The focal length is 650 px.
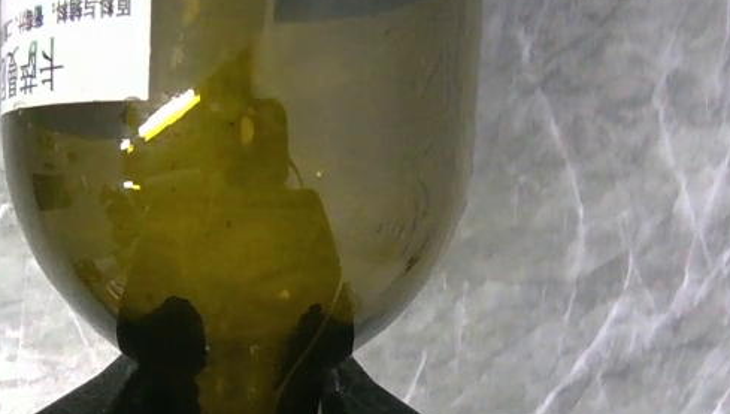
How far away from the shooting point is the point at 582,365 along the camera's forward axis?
0.778 feet

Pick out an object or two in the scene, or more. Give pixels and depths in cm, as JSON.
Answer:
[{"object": "bottle", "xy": [299, 207], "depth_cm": 7.9}, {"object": "white label", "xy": [75, 12], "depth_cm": 7.3}]

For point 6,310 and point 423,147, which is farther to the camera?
point 6,310

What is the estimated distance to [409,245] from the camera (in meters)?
0.089

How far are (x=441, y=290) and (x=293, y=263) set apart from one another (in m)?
0.150

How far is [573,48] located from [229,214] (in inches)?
6.72

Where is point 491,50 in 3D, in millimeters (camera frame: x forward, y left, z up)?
(215, -39, 49)

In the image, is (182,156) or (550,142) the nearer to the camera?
(182,156)

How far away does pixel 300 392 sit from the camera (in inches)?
3.64

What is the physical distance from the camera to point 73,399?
0.305 feet

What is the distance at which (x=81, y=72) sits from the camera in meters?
0.074

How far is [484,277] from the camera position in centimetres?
22.7

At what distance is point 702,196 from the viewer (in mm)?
233

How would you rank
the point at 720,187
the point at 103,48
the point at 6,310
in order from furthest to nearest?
the point at 720,187 > the point at 6,310 > the point at 103,48

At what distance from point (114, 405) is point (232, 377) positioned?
0.019m

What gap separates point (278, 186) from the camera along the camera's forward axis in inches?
3.06

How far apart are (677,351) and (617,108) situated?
89 millimetres

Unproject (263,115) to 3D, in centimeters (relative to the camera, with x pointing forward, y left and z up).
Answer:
(7.6, 1.2, 1.1)
